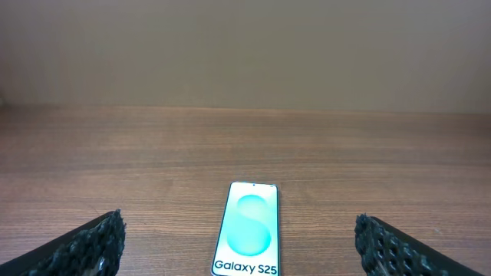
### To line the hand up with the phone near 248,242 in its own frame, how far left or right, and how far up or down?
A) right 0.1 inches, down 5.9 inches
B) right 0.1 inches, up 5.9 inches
A)

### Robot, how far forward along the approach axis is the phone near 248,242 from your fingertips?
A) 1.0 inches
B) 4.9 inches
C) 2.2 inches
B)

